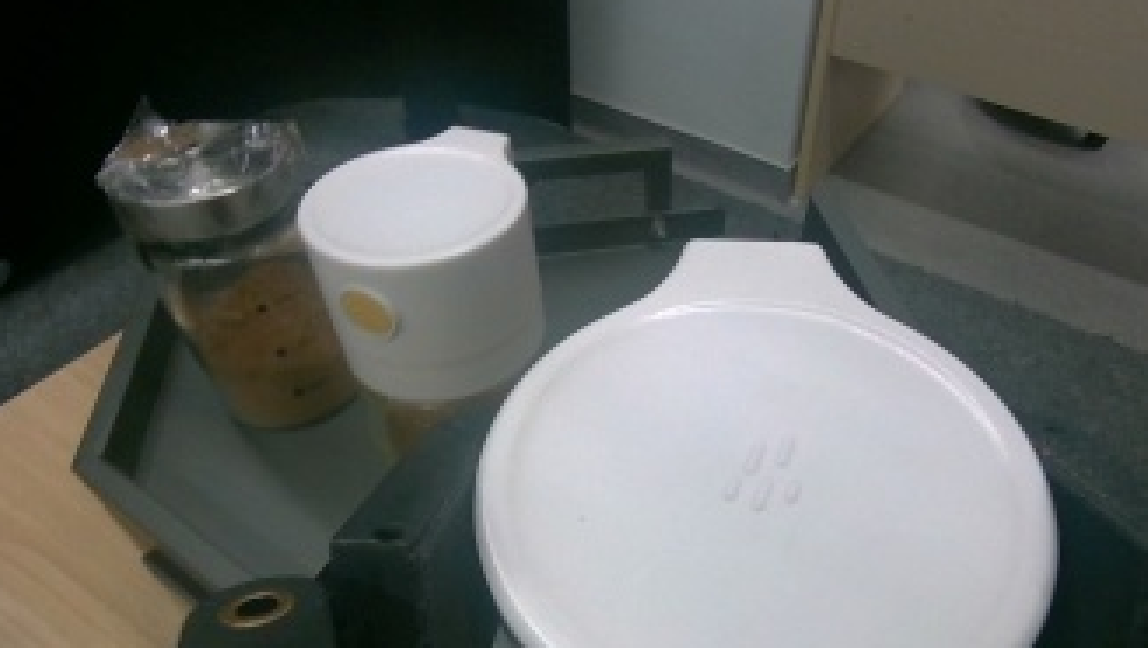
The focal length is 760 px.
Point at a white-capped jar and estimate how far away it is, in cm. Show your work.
Location: (771, 544)
Edges: (477, 530), (1055, 530)
Size in pixels = 1055 - 477 = 578 px
Actual size ≈ 5.8 cm
Distance from the camera = focal length · actual size / size in pixels = 760 · 5.8 / 578 = 7.6 cm
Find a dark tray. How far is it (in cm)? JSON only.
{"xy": [124, 418], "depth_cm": 29.1}
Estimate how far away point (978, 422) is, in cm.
8.6
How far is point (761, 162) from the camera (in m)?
1.857
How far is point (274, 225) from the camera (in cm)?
24.8
